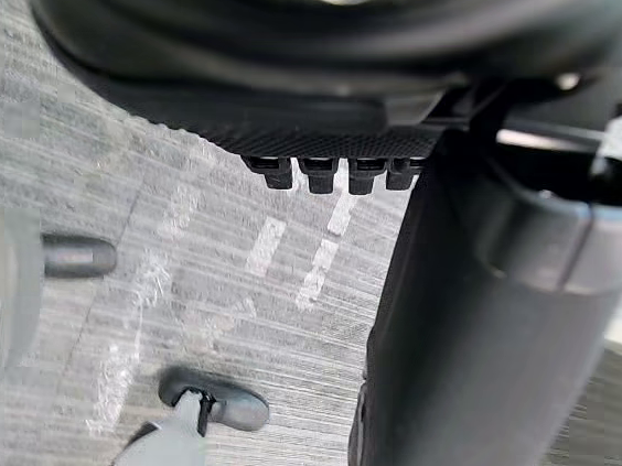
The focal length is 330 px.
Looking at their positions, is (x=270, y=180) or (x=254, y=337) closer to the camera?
(x=270, y=180)

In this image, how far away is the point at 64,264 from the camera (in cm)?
50.2

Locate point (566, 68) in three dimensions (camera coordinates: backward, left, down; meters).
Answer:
(-0.038, -0.031, -0.020)

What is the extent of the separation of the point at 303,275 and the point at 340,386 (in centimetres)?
25.9

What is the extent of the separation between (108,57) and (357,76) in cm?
3.5

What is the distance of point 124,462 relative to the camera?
34.9cm

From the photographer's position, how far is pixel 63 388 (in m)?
0.527

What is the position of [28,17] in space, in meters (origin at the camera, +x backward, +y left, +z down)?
(-0.466, 0.378, -0.289)

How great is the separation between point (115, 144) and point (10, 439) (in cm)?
47.1

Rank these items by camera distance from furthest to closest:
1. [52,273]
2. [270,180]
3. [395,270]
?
[52,273], [270,180], [395,270]

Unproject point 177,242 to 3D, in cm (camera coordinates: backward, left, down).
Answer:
(-56.1, 21.9, 1.7)

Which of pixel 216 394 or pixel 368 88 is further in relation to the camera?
pixel 216 394

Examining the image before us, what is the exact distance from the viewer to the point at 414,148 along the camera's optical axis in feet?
0.229

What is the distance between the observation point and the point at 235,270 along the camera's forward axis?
59.8 centimetres

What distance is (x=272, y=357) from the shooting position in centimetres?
63.4

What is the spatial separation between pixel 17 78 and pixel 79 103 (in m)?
0.076

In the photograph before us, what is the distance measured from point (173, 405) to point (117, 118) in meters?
0.457

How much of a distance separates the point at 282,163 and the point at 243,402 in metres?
0.568

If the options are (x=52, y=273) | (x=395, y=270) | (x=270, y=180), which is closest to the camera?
(x=395, y=270)

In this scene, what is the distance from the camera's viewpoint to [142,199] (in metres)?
0.534

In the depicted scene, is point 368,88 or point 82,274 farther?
point 82,274

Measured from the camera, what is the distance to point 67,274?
1.662ft

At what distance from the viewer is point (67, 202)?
1.650ft
